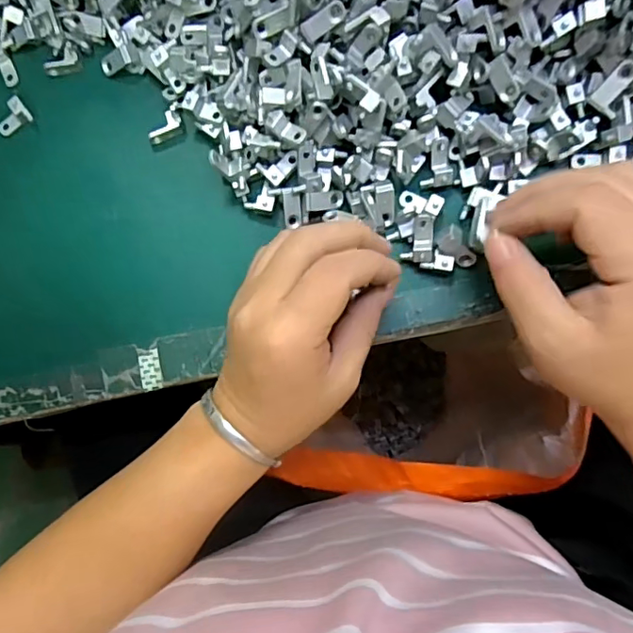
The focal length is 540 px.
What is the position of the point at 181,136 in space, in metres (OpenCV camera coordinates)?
(-0.083, -0.105, 0.331)

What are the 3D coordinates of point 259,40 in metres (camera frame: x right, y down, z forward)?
(-0.033, -0.143, 0.306)

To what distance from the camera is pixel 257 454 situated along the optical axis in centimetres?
26.9

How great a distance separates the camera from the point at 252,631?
0.200 m

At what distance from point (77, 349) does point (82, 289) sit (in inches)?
1.49

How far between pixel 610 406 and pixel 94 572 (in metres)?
0.252

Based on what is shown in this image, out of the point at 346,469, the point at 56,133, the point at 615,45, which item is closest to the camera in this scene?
the point at 615,45

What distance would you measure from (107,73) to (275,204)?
5.26 inches

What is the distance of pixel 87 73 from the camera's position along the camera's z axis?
1.111 feet

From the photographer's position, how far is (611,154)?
1.034 ft

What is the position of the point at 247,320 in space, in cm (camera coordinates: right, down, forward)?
(-3.3, 0.3, 24.5)

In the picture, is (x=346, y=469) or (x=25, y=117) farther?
(x=346, y=469)

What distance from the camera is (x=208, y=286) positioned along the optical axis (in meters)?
0.322

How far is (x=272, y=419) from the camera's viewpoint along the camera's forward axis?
0.831ft

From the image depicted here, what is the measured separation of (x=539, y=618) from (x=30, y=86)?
1.298ft

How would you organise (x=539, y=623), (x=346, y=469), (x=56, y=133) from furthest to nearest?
(x=346, y=469) → (x=56, y=133) → (x=539, y=623)

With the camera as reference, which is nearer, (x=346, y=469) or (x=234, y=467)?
(x=234, y=467)

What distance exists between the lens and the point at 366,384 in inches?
32.07

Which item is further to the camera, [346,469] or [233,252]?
[346,469]

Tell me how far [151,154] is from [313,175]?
0.327 ft

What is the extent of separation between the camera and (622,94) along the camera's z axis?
31.2cm

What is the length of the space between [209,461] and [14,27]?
289 mm

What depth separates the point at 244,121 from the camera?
322 mm
